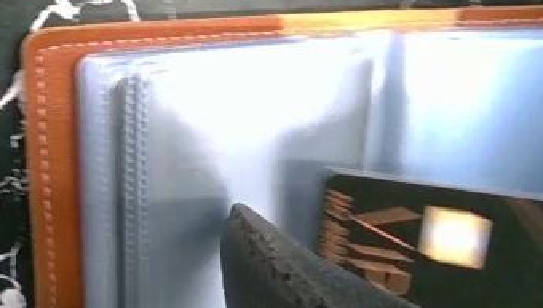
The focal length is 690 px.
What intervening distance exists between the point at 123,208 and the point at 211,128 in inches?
0.97

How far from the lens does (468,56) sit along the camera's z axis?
169 mm

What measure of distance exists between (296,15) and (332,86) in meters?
0.019

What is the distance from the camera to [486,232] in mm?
144

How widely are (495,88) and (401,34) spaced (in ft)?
0.087

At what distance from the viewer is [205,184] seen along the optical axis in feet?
0.486

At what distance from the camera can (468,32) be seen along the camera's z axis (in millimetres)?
170

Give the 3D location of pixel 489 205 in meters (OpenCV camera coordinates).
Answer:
(0.039, 0.009, 0.143)

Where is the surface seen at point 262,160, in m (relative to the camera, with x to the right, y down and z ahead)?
(-0.003, 0.001, 0.153)

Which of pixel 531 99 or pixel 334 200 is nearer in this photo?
pixel 334 200

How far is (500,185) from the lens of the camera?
7.18 inches

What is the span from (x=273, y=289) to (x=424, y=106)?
0.076 metres

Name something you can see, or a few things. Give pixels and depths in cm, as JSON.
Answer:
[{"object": "dark credit card", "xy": [475, 257], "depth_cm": 14.5}, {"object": "card holder", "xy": [347, 131], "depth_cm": 16.1}]

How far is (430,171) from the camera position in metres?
0.175

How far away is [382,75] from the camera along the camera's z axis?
162 millimetres

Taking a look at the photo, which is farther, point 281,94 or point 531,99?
point 531,99

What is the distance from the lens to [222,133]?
0.146 metres
